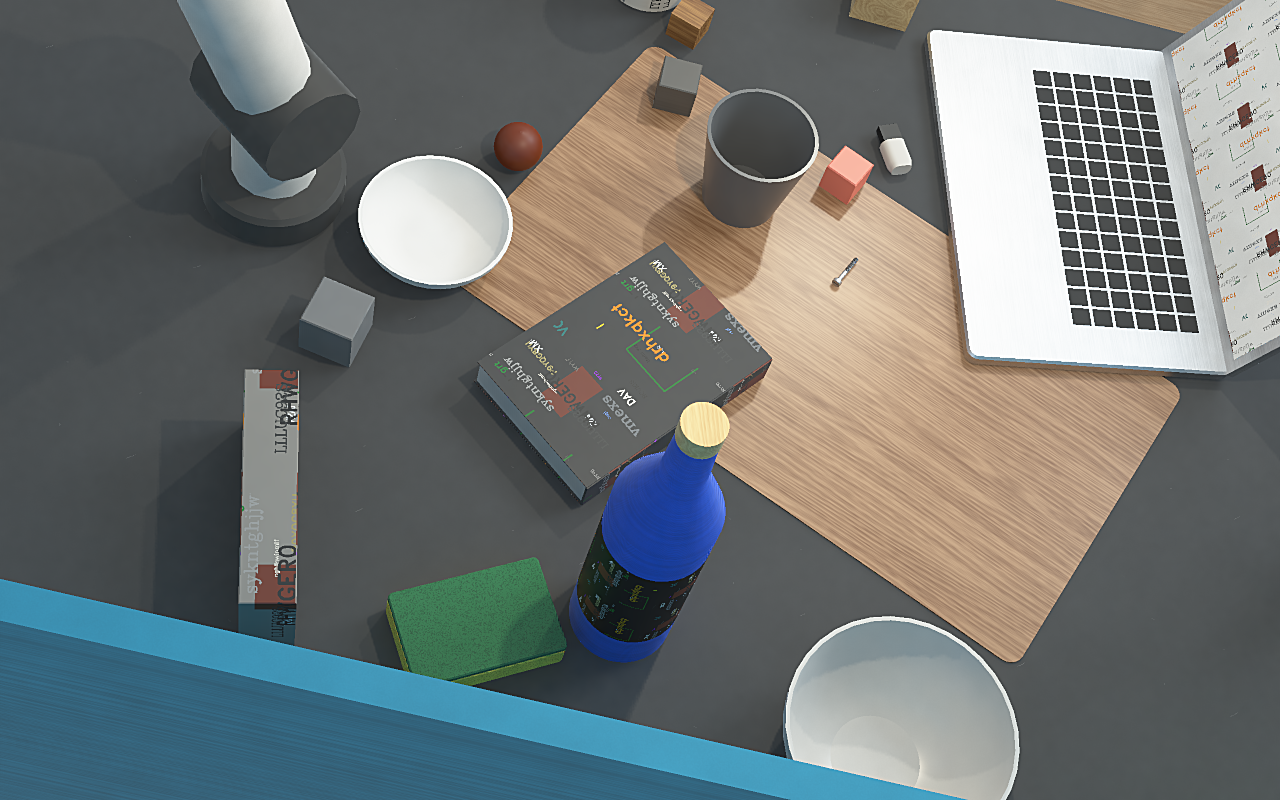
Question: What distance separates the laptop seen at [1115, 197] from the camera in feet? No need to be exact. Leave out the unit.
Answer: 5

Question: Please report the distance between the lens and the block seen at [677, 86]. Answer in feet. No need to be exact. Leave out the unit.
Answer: 5

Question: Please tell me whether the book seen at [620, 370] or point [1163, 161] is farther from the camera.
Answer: point [1163, 161]

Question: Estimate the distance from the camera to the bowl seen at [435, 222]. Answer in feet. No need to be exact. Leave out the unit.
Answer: 5

